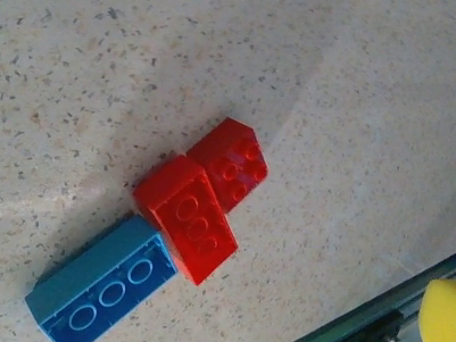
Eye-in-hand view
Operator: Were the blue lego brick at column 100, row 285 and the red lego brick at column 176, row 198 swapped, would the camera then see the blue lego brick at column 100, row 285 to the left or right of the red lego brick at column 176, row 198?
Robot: right
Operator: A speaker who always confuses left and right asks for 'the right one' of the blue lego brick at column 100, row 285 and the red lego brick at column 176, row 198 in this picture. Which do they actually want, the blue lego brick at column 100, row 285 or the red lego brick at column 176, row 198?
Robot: the blue lego brick
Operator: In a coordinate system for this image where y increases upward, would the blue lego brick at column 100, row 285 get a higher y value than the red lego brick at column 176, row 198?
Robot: no
